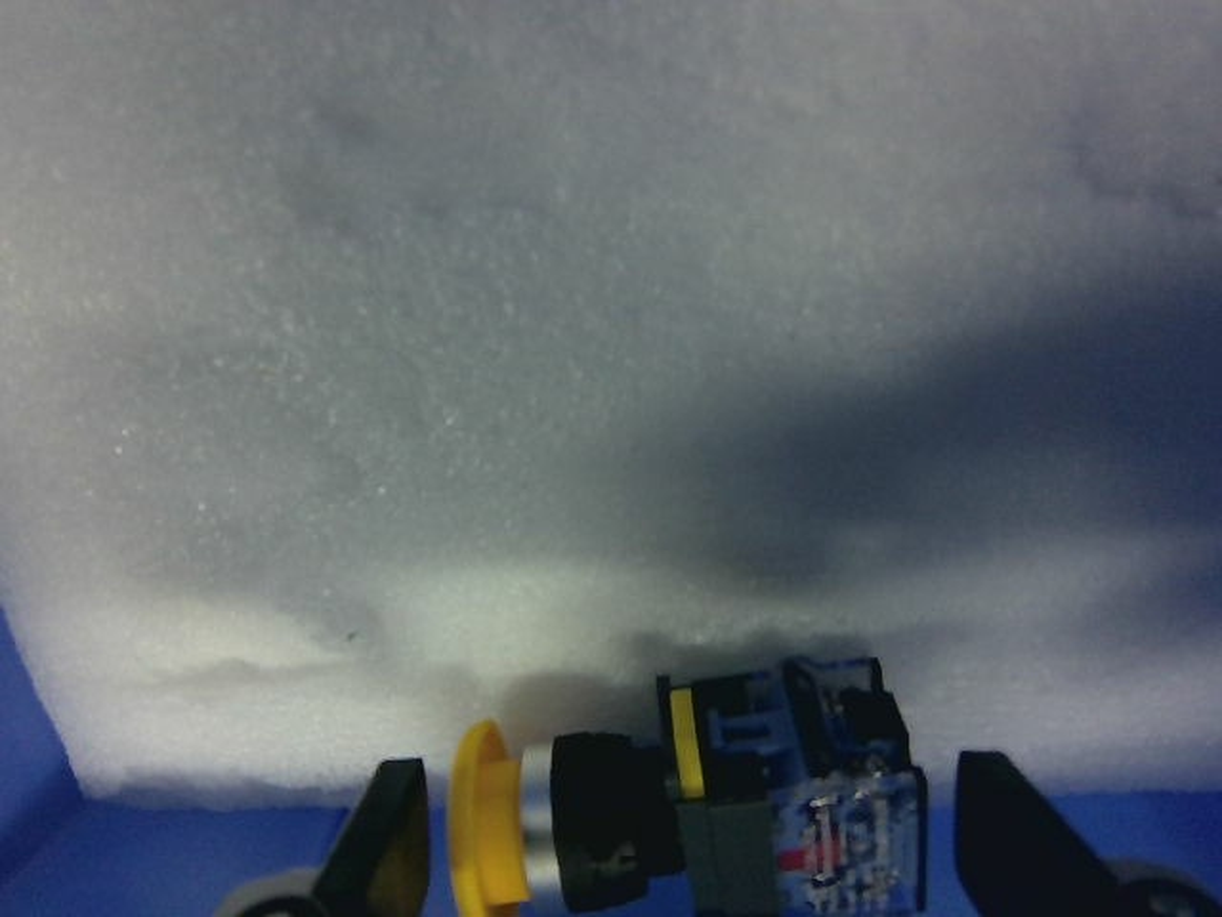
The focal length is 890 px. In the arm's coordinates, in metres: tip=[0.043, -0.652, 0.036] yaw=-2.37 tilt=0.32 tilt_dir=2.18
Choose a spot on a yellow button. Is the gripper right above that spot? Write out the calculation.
Yellow button: pixel (686, 803)
Spot straight below the gripper: (685, 779)
Offset right in the image ≈ -0.001 m
Offset up in the image ≈ 0.011 m, after correcting for the viewing angle (in raw pixels, the point is below the landing spot)
Image right, in the arm's axes = (cos(yaw), sin(yaw)) = (cos(-2.37), sin(-2.37)) = (-0.717, -0.697)
Image up, in the arm's axes = (-sin(yaw), cos(yaw)) = (0.697, -0.717)
Move = offset right · image right + offset up · image up = -0.001 · (-0.717, -0.697) + 0.011 · (0.697, -0.717) = (0.008, -0.007) m
Goal = tip + move = (0.043, -0.652) + (0.008, -0.007) = (0.051, -0.659) m
Length of the move = √(0.008² + (-0.007)²) = 0.011 m
Lined up (within 0.02 m)? 0.011 < 0.02, so yes
